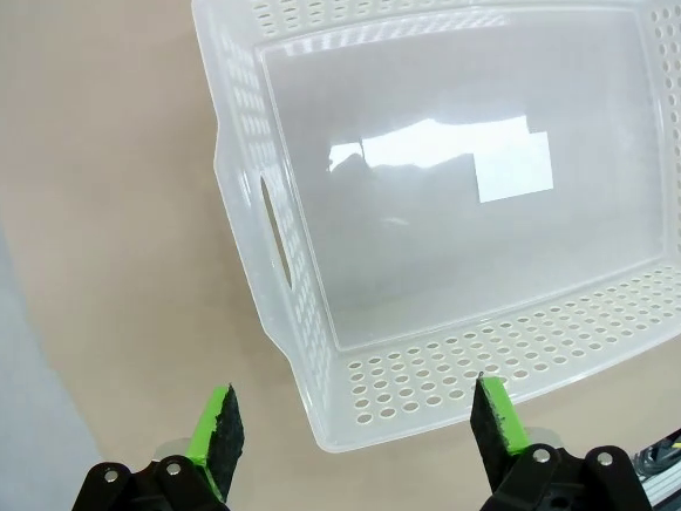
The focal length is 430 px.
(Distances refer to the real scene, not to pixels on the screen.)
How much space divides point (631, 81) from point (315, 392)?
272mm

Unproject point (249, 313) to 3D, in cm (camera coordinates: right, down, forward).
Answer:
(-5.4, 3.4, 24.7)

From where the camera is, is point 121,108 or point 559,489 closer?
point 559,489

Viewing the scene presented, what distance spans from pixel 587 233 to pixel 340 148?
0.167m

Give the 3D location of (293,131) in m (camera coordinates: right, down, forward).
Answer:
(-0.025, -0.066, 0.221)

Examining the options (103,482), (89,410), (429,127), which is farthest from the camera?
(89,410)

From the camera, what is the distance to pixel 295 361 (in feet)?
0.584

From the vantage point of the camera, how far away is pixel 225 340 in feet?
0.823

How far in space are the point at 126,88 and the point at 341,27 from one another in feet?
0.411

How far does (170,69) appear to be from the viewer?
0.680ft

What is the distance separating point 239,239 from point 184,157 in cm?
9.2

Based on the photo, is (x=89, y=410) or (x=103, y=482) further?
(x=89, y=410)

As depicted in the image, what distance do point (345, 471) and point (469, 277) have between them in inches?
6.55

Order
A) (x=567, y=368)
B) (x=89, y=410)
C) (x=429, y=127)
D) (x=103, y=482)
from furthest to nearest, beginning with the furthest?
(x=89, y=410) → (x=429, y=127) → (x=567, y=368) → (x=103, y=482)

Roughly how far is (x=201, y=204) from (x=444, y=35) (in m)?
0.166

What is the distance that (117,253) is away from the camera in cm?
23.3

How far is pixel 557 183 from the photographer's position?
235 millimetres

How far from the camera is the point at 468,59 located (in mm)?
213

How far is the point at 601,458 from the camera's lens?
0.263 ft

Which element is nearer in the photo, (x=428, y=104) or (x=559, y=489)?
(x=559, y=489)

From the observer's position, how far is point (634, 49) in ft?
0.694

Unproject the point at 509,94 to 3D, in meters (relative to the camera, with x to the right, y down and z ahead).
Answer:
(0.097, -0.093, 0.219)

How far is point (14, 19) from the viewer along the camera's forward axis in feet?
0.614
